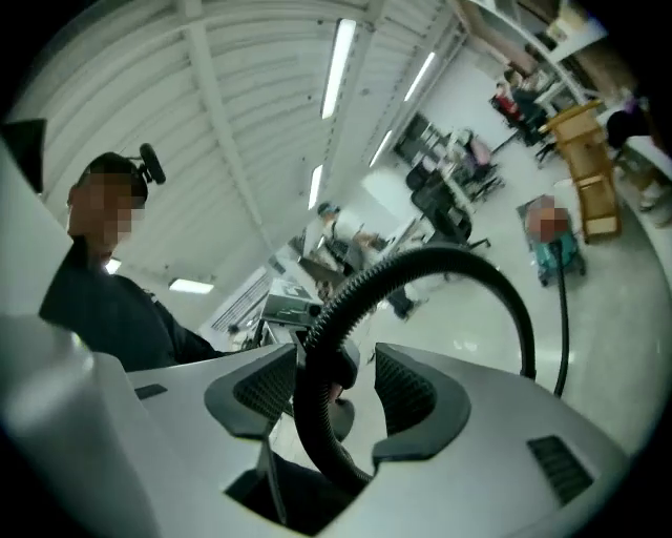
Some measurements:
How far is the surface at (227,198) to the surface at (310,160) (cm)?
Straight-line distance, the surface at (227,198) to the surface at (310,160): 181 centimetres.
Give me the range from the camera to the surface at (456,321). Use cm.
The depth of the surface at (456,321) is 112 centimetres.
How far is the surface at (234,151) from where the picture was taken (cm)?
The surface at (234,151) has a depth from the camera of 141 centimetres.
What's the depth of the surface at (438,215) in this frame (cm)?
In camera coordinates, the surface at (438,215) has a depth of 133 centimetres.
